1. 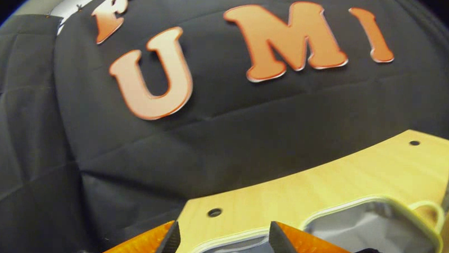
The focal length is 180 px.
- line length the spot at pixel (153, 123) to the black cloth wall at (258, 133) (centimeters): 39
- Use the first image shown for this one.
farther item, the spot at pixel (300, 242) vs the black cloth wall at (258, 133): black cloth wall at (258, 133)
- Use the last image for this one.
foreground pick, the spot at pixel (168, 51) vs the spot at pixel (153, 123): spot at pixel (168, 51)
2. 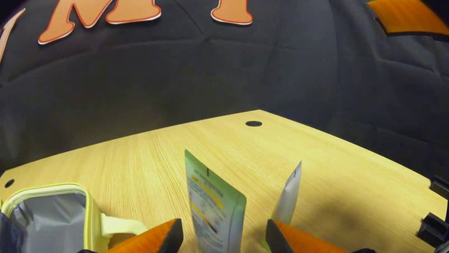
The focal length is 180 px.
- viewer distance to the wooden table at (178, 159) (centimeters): 37
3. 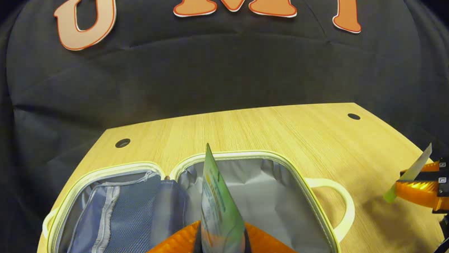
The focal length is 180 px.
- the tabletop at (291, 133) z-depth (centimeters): 53
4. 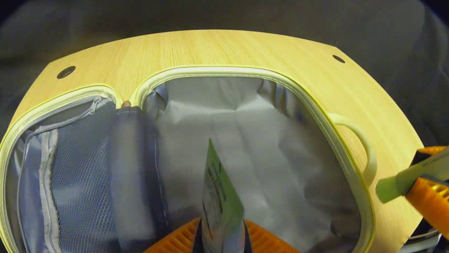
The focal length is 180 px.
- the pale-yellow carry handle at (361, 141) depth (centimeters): 19
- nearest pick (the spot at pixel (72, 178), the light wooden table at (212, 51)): spot at pixel (72, 178)
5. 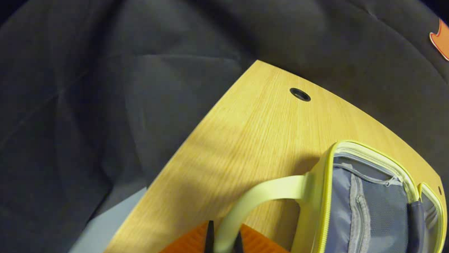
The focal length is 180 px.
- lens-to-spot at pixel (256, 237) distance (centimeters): 10
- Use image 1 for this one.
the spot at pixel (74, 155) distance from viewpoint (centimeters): 59
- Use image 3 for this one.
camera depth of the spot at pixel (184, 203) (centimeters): 29
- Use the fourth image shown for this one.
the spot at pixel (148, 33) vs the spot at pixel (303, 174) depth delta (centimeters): 25
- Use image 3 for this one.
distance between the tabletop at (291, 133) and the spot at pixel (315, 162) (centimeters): 16
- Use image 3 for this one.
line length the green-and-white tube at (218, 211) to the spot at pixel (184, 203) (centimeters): 22
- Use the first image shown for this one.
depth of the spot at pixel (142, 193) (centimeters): 69
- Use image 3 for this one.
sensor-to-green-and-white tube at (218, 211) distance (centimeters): 10
